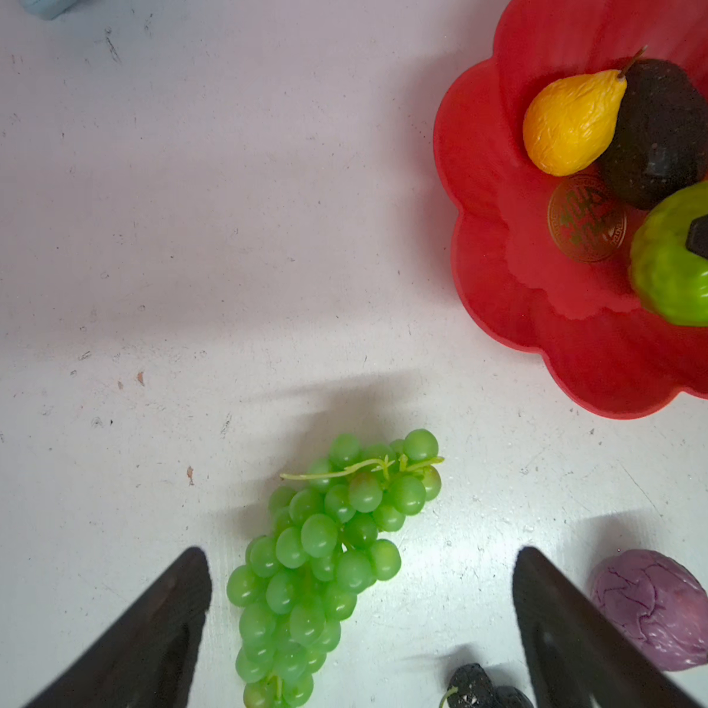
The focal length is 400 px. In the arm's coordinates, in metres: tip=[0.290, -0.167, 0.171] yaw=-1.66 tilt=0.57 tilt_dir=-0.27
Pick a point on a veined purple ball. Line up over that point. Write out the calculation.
Veined purple ball: at (655, 603)
Where the gripper would land: (329, 474)
Gap right in the image ≈ 0.186 m
Gap up in the image ≈ -0.073 m
Image right, in the arm's axes = (cos(yaw), sin(yaw)) = (cos(-1.66), sin(-1.66)) = (-0.089, -0.996)
Image up, in the arm's axes = (-sin(yaw), cos(yaw)) = (0.996, -0.089)
Move = gap right × image right + gap up × image up = 0.186 × (-0.089, -0.996) + (-0.073) × (0.996, -0.089) = (-0.089, -0.179) m
New position = tip + move = (0.290, -0.167) + (-0.089, -0.179) = (0.201, -0.346) m
Distance to move = √((-0.089)² + (-0.179)²) = 0.200 m
Lined up to begin with (within 0.02 m)? 0.200 ≥ 0.02, so no
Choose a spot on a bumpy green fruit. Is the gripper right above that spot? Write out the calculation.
Bumpy green fruit: at (679, 276)
Where the gripper would land: (329, 474)
Gap right in the image ≈ 0.190 m
Gap up in the image ≈ 0.098 m
Image right, in the arm's axes = (cos(yaw), sin(yaw)) = (cos(-1.66), sin(-1.66)) = (-0.089, -0.996)
Image up, in the arm's axes = (-sin(yaw), cos(yaw)) = (0.996, -0.089)
Move = gap right × image right + gap up × image up = 0.190 × (-0.089, -0.996) + 0.098 × (0.996, -0.089) = (0.081, -0.198) m
New position = tip + move = (0.290, -0.167) + (0.081, -0.198) = (0.371, -0.365) m
Distance to move = √(0.081² + (-0.198)²) = 0.214 m
Lined up (within 0.02 m)? 0.214 ≥ 0.02, so no
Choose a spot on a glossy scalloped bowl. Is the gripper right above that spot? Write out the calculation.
Glossy scalloped bowl: at (618, 367)
Where the gripper would land: (329, 474)
Gap right in the image ≈ 0.182 m
Gap up in the image ≈ 0.053 m
Image right, in the arm's axes = (cos(yaw), sin(yaw)) = (cos(-1.66), sin(-1.66)) = (-0.089, -0.996)
Image up, in the arm's axes = (-sin(yaw), cos(yaw)) = (0.996, -0.089)
Move = gap right × image right + gap up × image up = 0.182 × (-0.089, -0.996) + 0.053 × (0.996, -0.089) = (0.037, -0.186) m
New position = tip + move = (0.290, -0.167) + (0.037, -0.186) = (0.327, -0.353) m
Distance to move = √(0.037² + (-0.186)²) = 0.190 m
Lined up (within 0.02 m)? 0.190 ≥ 0.02, so no
